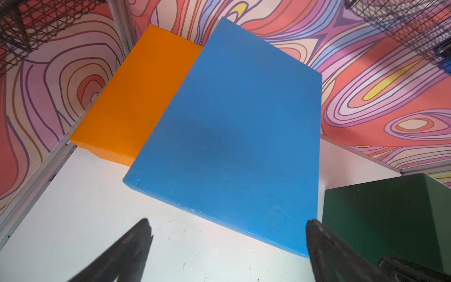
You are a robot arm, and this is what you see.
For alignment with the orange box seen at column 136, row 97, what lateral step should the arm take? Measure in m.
0.190 metres left
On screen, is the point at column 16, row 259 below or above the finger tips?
below
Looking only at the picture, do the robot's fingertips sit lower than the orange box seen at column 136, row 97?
yes
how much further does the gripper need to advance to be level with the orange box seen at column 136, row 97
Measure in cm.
27.5 centimetres
